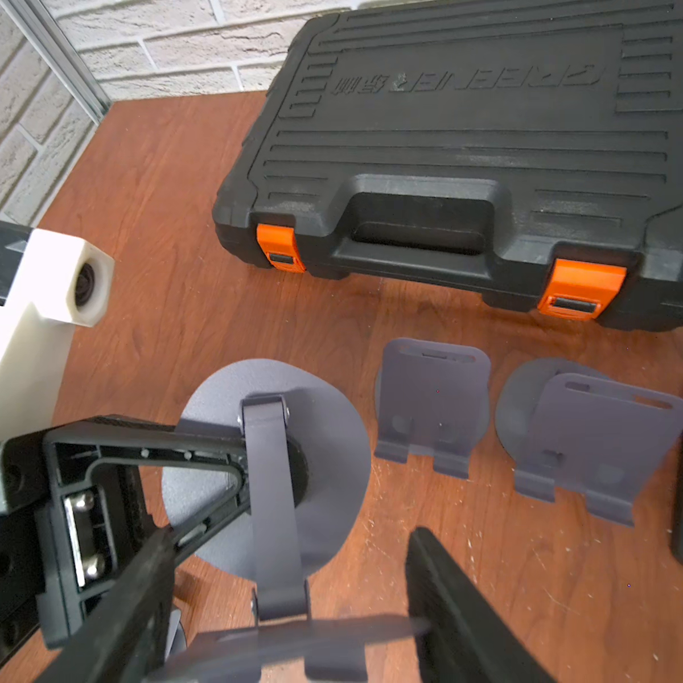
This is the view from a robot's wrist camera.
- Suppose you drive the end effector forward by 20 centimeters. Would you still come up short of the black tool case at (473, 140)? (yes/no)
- Yes.
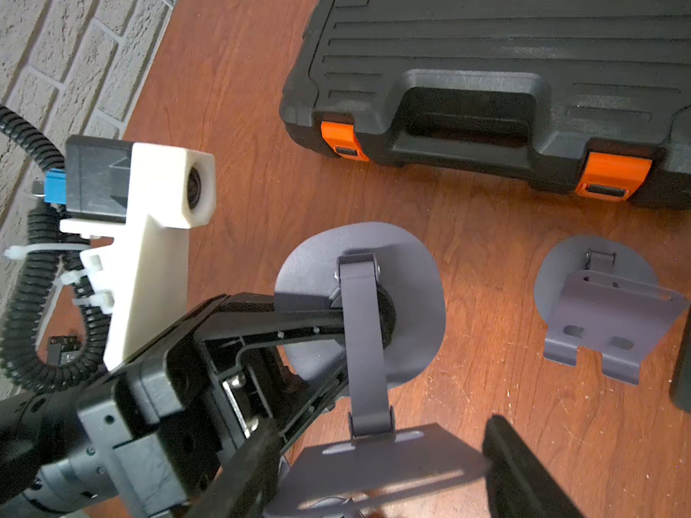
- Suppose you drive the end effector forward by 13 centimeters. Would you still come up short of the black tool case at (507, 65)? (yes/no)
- Yes.
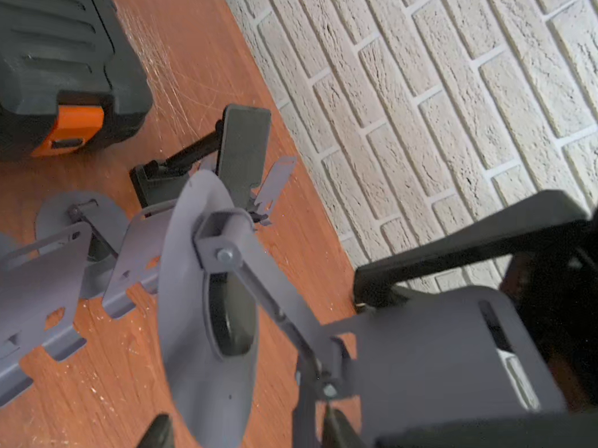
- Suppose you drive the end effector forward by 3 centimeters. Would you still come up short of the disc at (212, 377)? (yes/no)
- No.
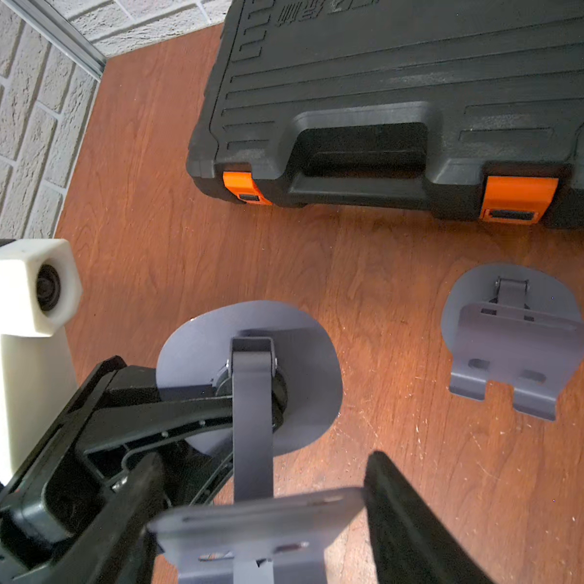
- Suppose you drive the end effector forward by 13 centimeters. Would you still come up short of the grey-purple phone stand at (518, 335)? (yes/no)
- No.
